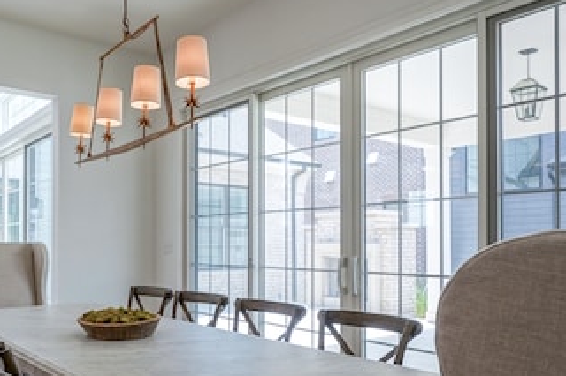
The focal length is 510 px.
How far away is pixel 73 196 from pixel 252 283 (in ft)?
5.81

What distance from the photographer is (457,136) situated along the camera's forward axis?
2958mm

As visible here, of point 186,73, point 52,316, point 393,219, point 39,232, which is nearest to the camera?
point 186,73

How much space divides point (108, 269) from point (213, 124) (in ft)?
5.28

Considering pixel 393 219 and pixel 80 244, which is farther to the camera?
pixel 80 244

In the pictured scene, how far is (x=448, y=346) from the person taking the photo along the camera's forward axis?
2.47 ft

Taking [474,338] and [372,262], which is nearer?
[474,338]

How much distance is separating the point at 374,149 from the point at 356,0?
88 cm

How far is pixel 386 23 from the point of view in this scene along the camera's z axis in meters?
3.12

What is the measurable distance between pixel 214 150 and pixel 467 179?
216cm

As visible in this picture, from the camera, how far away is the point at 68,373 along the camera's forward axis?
150 centimetres

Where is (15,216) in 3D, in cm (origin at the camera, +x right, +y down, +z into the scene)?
(-357, 37, 629)

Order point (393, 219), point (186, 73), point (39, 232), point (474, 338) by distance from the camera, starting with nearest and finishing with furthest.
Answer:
point (474, 338) → point (186, 73) → point (393, 219) → point (39, 232)

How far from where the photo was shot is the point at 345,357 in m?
1.90

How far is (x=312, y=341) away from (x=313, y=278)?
43cm

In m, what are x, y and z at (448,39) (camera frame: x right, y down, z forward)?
(0.85, -0.78, 3.06)

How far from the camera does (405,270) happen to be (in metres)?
3.06

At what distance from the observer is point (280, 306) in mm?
2492

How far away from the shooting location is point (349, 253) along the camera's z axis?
328 centimetres

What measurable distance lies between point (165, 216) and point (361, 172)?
2.08m

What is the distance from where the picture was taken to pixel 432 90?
3108 mm

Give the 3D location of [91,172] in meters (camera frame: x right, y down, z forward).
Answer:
(-1.72, -0.14, 4.38)

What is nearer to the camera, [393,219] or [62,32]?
[393,219]
